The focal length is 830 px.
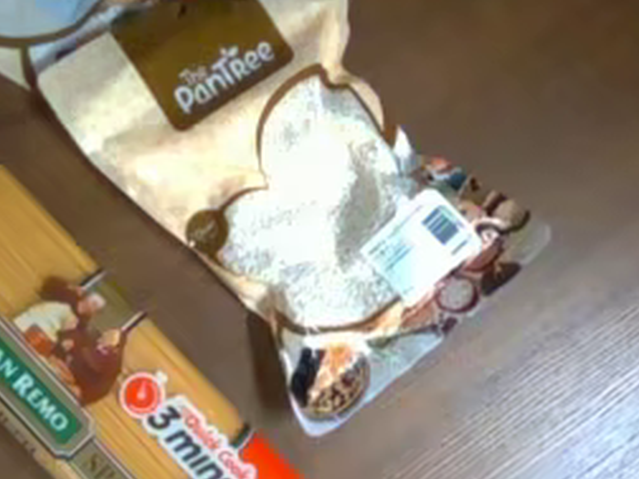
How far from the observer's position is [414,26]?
454 millimetres

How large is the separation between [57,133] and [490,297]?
0.242 metres

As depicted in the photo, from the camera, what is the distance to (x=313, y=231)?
1.388ft

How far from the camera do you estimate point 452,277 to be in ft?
1.365

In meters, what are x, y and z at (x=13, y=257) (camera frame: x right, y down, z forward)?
(-0.144, 0.008, 0.374)

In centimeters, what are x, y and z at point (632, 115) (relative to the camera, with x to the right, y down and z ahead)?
(16.9, -6.8, 47.2)

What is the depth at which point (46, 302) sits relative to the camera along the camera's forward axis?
0.373m

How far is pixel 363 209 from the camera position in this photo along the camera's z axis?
41.9 cm

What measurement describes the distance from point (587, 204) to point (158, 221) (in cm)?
23.0

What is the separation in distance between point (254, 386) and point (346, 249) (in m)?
0.083

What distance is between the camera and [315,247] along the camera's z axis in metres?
0.420

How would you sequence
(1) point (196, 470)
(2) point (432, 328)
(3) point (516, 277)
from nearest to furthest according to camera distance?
1. (1) point (196, 470)
2. (2) point (432, 328)
3. (3) point (516, 277)

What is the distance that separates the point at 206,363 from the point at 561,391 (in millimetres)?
188

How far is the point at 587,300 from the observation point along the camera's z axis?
1.495 ft

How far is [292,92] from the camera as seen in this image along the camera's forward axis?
0.406 metres

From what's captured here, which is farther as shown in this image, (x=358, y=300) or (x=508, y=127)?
(x=508, y=127)

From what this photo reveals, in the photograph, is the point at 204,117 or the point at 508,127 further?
the point at 508,127

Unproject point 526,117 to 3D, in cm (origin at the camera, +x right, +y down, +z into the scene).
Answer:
(11.0, -6.6, 46.0)

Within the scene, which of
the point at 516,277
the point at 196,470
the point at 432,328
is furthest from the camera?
the point at 516,277

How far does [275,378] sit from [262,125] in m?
0.128

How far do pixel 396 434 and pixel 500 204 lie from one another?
129mm

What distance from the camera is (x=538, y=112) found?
1.516 ft

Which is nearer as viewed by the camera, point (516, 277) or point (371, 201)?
point (371, 201)
